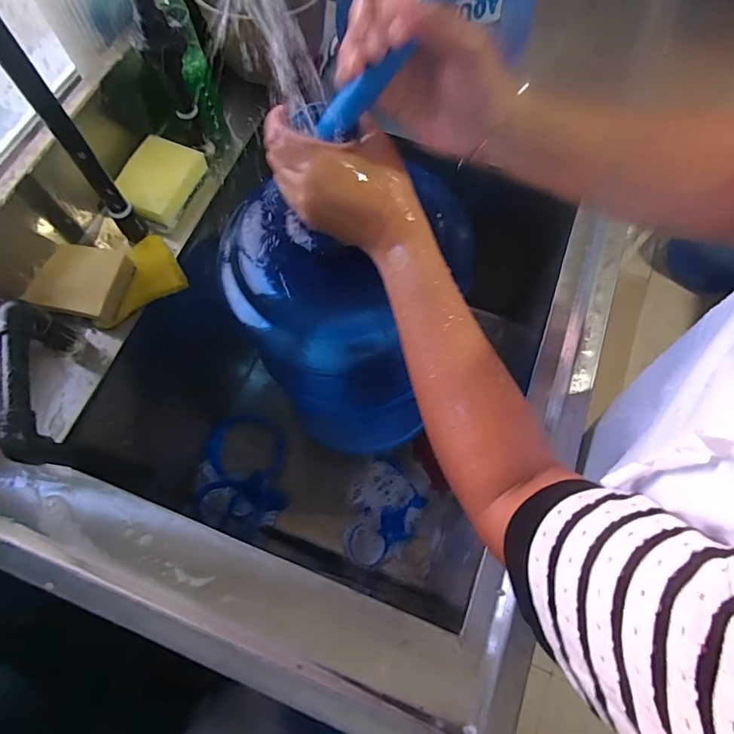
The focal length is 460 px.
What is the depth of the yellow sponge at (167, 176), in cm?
55.3
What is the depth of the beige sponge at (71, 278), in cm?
49.9
